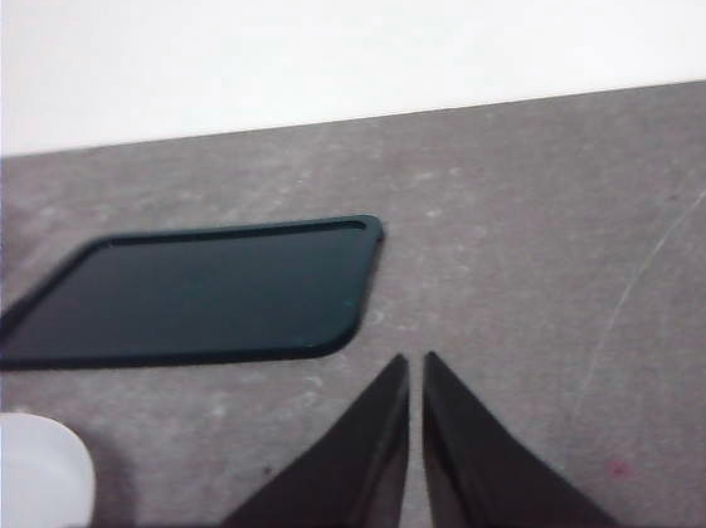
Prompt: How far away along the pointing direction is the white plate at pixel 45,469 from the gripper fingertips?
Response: 11.6 centimeters

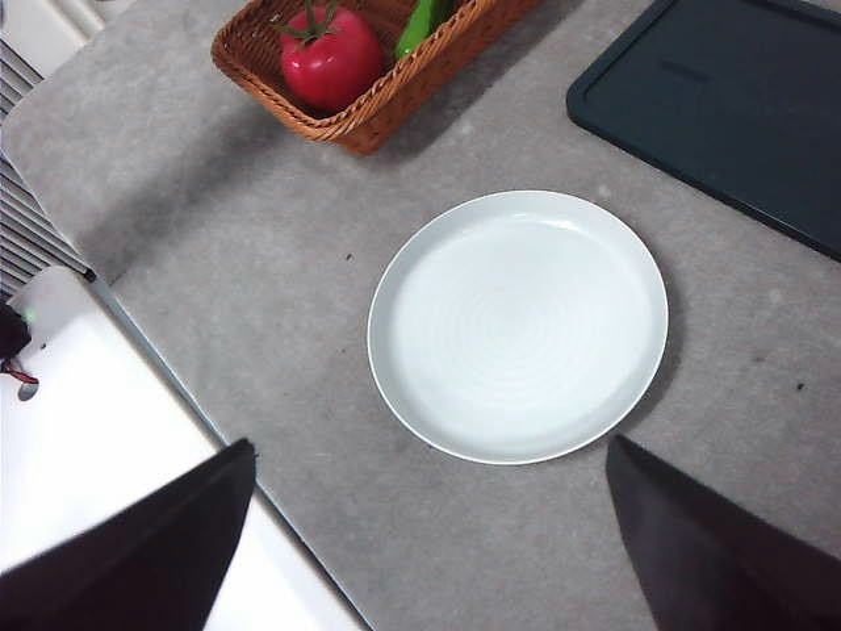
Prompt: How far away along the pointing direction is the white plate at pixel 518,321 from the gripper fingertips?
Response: 24.8 centimeters

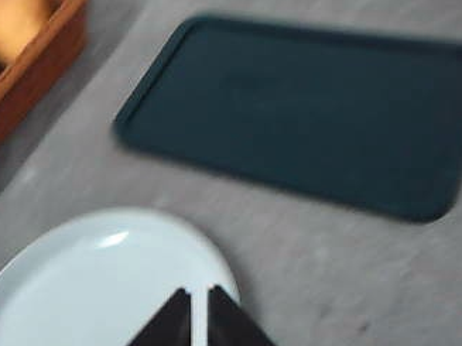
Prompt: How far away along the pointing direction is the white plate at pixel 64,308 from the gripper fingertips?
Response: 25.9 centimeters

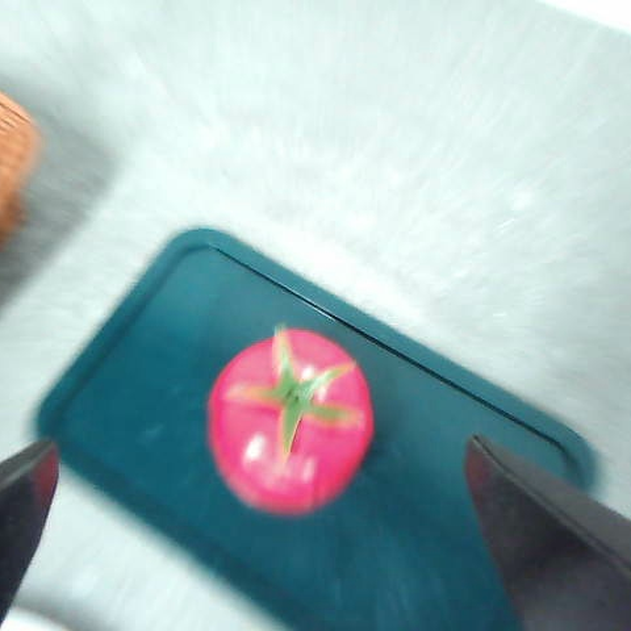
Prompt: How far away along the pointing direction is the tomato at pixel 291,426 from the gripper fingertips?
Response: 11.0 centimeters

